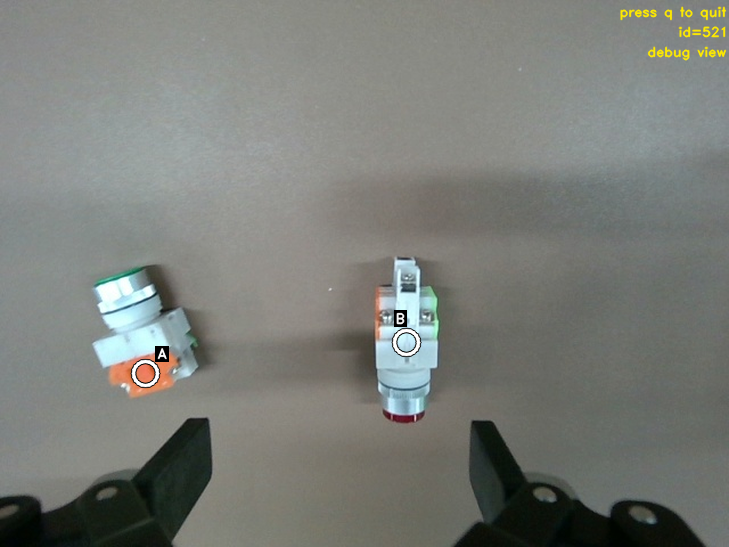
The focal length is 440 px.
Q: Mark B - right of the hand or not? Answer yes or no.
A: yes
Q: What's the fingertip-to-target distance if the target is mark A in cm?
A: 12.2
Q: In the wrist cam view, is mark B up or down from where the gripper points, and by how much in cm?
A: up: 2.7
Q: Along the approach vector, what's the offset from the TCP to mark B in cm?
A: 5.3
